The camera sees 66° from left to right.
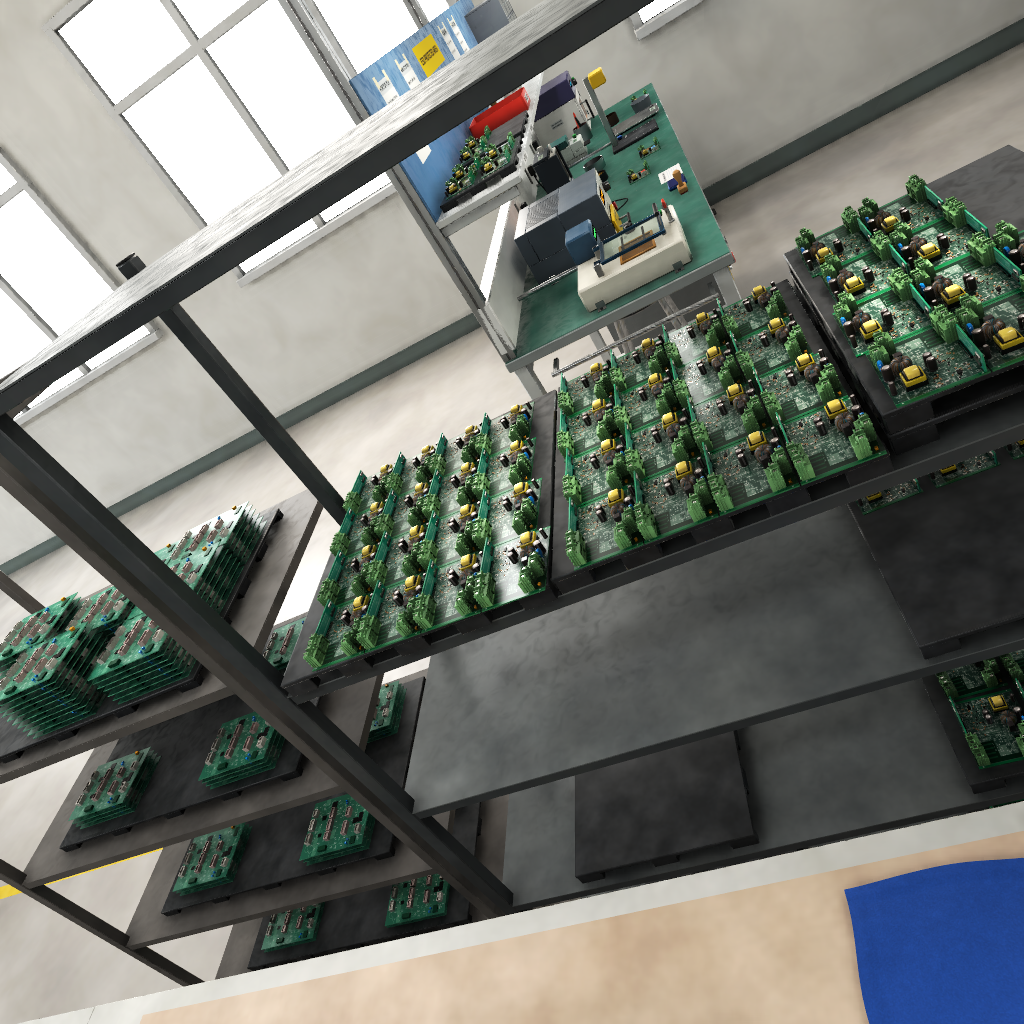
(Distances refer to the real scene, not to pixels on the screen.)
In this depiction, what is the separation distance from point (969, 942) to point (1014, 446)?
2.103 ft

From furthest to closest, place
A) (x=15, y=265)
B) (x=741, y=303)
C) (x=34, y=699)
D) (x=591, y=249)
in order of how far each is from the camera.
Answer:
(x=15, y=265)
(x=591, y=249)
(x=34, y=699)
(x=741, y=303)

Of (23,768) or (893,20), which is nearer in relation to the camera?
(23,768)

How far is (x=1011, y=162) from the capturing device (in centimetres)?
97.6

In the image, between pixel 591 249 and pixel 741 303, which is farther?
pixel 591 249

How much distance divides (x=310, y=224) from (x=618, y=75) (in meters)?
2.019

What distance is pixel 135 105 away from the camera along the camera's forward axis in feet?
14.973

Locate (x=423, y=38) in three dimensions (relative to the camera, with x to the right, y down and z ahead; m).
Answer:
(-0.289, -1.546, 2.580)

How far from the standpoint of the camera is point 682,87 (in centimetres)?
434.4

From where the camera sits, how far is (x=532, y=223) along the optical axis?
2422mm

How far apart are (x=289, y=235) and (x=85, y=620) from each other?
13.375ft

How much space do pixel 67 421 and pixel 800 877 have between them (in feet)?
20.800

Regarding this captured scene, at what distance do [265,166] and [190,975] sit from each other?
431.3 centimetres

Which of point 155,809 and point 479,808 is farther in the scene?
point 479,808

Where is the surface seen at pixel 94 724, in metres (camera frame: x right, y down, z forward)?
(-0.710, 0.361, 1.344)

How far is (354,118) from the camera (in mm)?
1830

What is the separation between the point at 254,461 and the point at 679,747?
15.927 feet

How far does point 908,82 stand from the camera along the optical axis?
425.2cm

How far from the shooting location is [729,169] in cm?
458.1

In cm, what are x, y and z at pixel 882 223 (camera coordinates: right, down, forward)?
(46.9, -36.6, 100.1)

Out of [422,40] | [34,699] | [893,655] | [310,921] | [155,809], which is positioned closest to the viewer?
[893,655]

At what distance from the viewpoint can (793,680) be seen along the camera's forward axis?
1005 millimetres

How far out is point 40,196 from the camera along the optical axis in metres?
4.894
